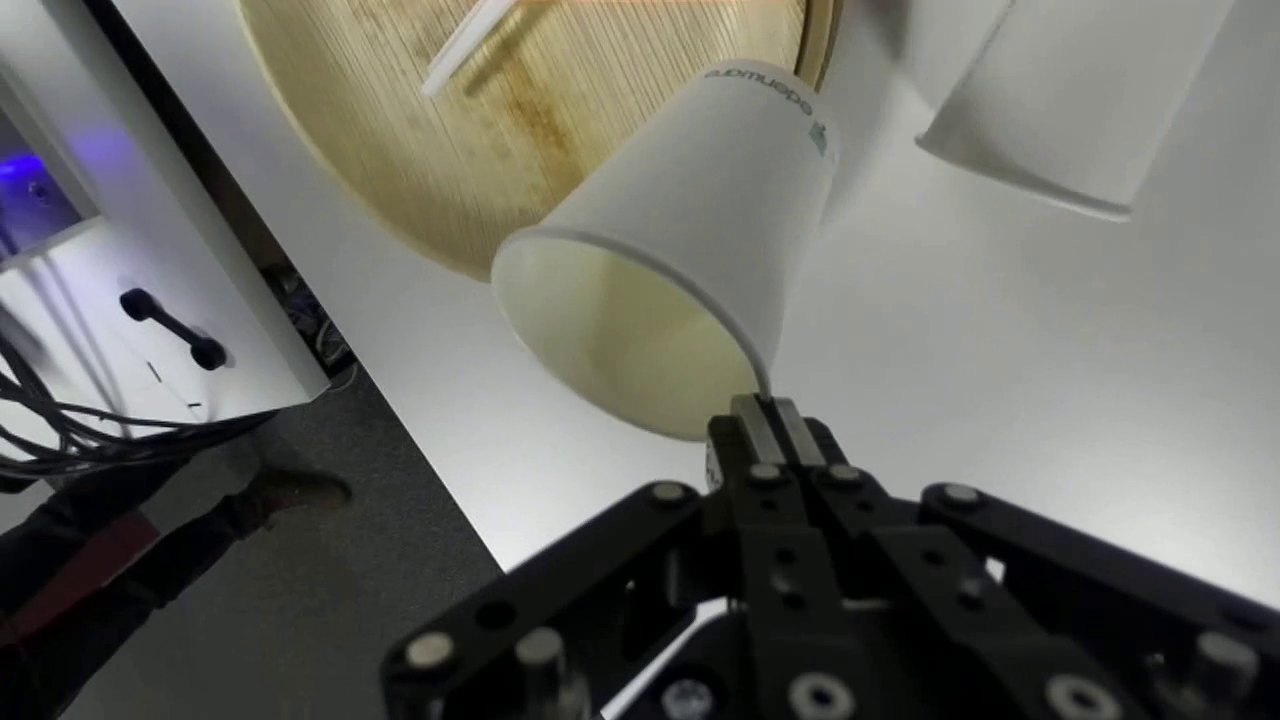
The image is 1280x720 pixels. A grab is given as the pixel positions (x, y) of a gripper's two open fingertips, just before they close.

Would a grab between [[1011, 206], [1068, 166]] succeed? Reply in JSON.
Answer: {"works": true}

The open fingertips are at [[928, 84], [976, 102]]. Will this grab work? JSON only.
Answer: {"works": true}

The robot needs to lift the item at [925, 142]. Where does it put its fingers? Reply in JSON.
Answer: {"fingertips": [[946, 213], [1077, 134]]}

